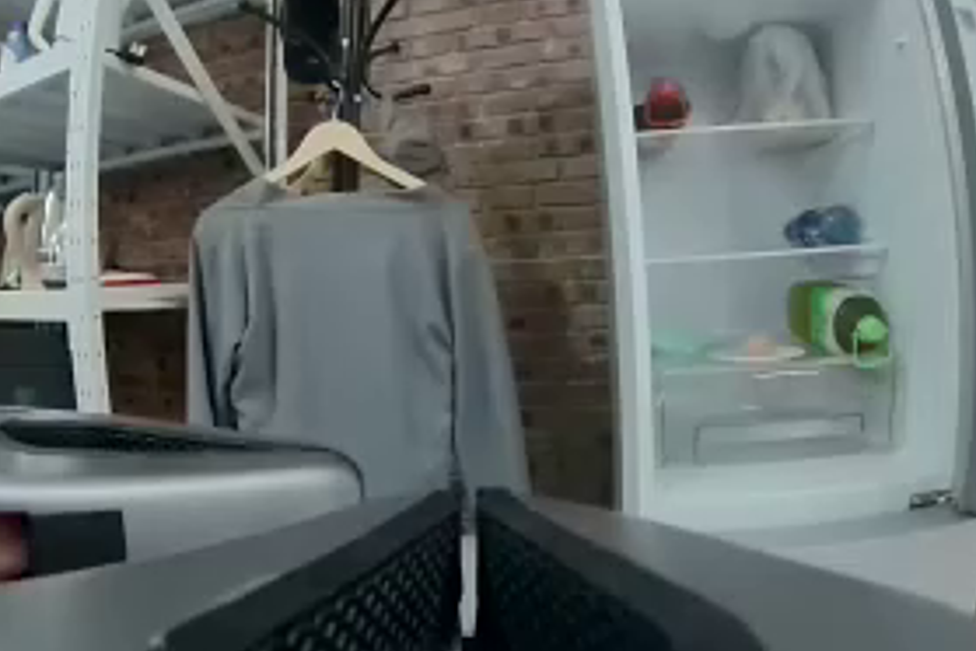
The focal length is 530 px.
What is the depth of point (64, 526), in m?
0.07
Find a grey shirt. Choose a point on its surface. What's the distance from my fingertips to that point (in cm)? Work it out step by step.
Where the fingertips would meet: at (438, 498), depth ~ 10.7 cm
Grey shirt: at (348, 323), depth ~ 77.2 cm
Ahead = object depth - fingertip depth = 77.2 - 10.7 = 66.5 cm
Right of the fingertips ~ -17.6 cm
Down from the fingertips ~ 5.8 cm
Total distance = sqrt(ahead**2 + right**2 + down**2) = sqrt(66.5**2 + (-17.6)**2 + 5.8**2) = 69.0 cm
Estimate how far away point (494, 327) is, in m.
0.80
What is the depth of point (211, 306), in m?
0.75
